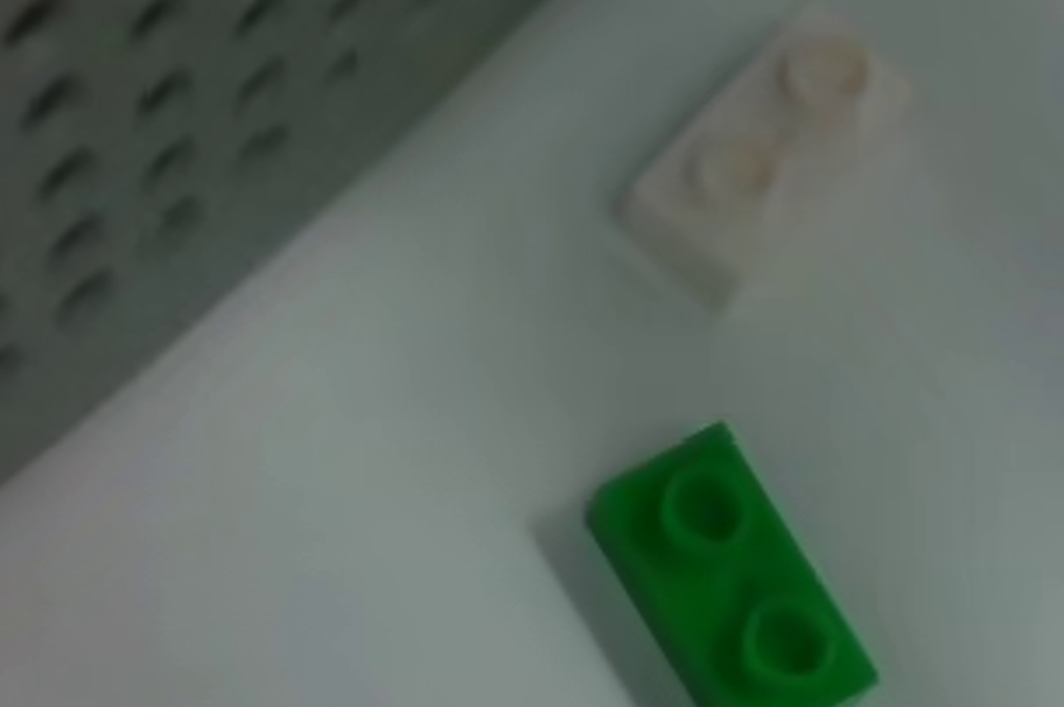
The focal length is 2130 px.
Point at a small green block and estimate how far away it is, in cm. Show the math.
Position in the image: (747, 624)
Edge pixels: (654, 638), (798, 552)
Apparent size = √((798 − 654)² + (638 − 552)²) = 168 px
True size ≈ 1.7 cm
Depth = focal length × true size ÷ apparent size = 2130 × 1.7 ÷ 168 = 21.6 cm
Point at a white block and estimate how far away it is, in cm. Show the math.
Position in the image: (817, 103)
Edge pixels: (663, 262), (870, 49)
Apparent size = √((870 − 663)² + (262 − 49)²) = 297 px
True size ≈ 3.2 cm
Depth = focal length × true size ÷ apparent size = 2130 × 3.2 ÷ 297 = 22.9 cm
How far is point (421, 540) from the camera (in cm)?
21.7
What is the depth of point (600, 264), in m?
0.228
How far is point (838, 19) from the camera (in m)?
0.232
